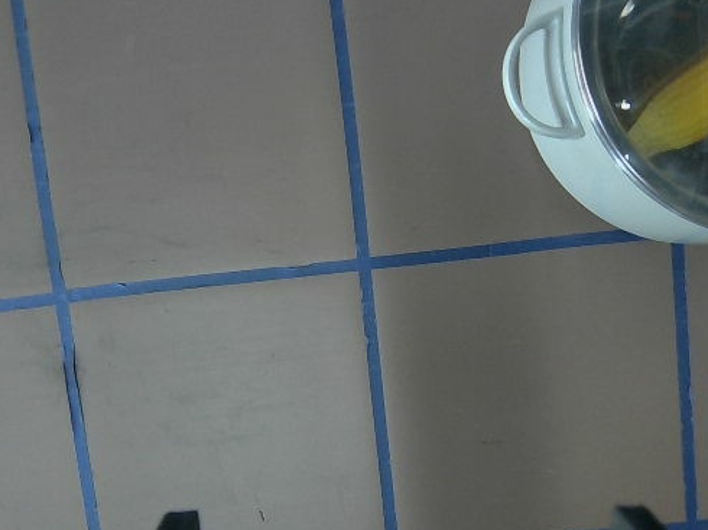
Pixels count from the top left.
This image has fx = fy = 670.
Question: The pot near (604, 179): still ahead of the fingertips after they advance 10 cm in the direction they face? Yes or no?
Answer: Yes

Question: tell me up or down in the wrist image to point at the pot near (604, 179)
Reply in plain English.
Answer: Up, as the camera sees it.

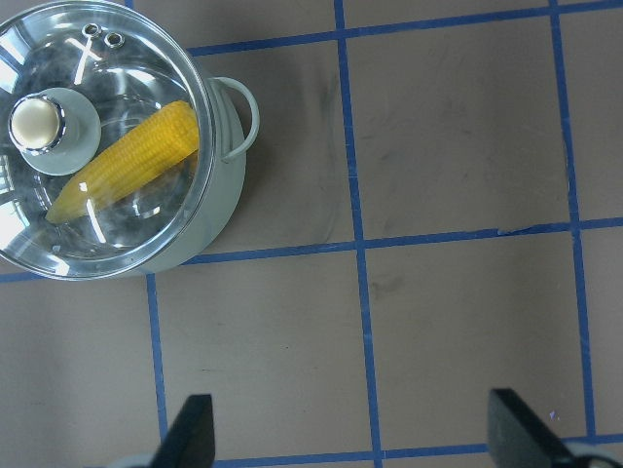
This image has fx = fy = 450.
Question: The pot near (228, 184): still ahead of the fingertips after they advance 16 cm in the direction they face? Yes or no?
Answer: Yes

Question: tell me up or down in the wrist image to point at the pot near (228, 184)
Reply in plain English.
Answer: Up, as the camera sees it.

